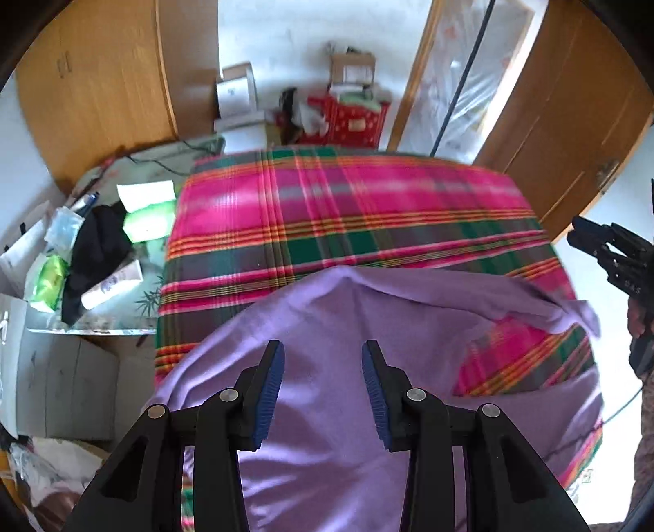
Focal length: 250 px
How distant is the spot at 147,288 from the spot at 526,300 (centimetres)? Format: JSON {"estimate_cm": 65.3}
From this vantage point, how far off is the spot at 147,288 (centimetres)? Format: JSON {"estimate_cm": 38.4}
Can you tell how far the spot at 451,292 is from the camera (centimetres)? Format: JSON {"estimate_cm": 29.3}
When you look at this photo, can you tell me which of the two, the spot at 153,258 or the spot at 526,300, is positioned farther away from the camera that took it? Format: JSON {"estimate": "spot at 153,258"}
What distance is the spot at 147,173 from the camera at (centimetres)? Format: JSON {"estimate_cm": 52.2}
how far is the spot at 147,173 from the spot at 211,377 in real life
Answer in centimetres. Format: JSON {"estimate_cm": 62.7}
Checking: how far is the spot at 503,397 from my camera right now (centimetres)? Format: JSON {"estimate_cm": 24.2}
